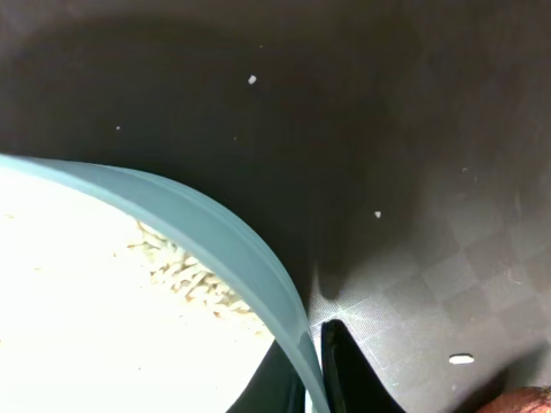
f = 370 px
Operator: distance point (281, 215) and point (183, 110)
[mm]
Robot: Estimated: 34 millimeters.
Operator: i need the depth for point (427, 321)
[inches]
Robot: That's 4.1 inches.
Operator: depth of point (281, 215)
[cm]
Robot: 9.6 centimeters, roughly.
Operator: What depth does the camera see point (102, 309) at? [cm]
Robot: I'd estimate 10.6 centimeters.
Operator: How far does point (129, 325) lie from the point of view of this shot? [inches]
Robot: 4.2 inches, roughly.
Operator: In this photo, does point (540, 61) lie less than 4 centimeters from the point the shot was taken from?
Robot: No
